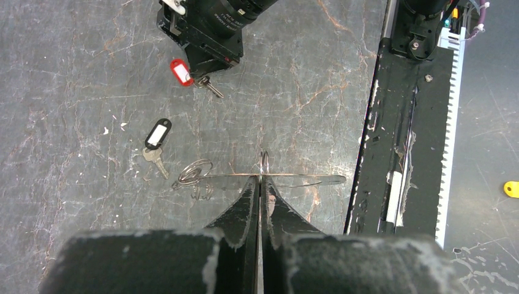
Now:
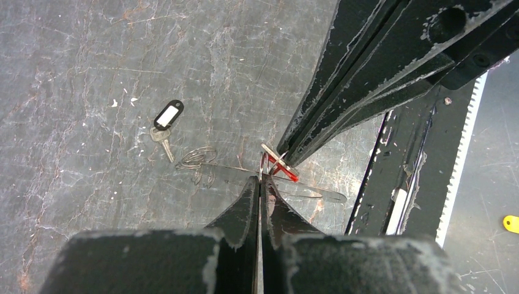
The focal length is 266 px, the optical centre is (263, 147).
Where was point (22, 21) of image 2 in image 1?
[12, 68]
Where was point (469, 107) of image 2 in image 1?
[451, 81]
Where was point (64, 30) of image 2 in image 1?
[51, 70]
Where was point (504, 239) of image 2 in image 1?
[507, 205]
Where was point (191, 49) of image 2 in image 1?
[171, 68]
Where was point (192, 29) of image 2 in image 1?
[170, 49]
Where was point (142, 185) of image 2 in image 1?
[141, 205]
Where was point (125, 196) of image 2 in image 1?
[127, 217]
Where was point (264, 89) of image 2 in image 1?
[246, 95]
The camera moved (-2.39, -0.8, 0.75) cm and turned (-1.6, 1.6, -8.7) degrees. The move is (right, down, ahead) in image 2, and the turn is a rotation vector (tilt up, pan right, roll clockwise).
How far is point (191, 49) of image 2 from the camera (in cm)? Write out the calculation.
Same point in image 1: (171, 68)
Lens distortion: small
Corrected for the turn = (171, 68) rotated by (1.6, -1.6, 8.7) degrees = (176, 45)
Disparity in x = 176 - 191 = -15 px
Pixels from centre = 176 - 263 = -87 px
Depth = (focal length * move right - pixels from centre * move ahead) / disparity = (266 * (-2.39) - (-87) * 0.75) / (-15) = (-635.74 - (-65.25)) / (-15) = -570.49 / (-15) = 38.0 cm
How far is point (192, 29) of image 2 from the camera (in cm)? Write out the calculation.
Same point in image 1: (170, 49)
Lens distortion: small
Corrected for the turn = (170, 49) rotated by (1.6, -1.6, 8.7) degrees = (177, 26)
Disparity in x = 177 - 192 = -15 px
Pixels from centre = 177 - 263 = -86 px
Depth = (focal length * move right - pixels from centre * move ahead) / disparity = (266 * (-2.39) - (-86) * 0.75) / (-15) = (-635.74 - (-64.5)) / (-15) = -571.24 / (-15) = 38.1 cm
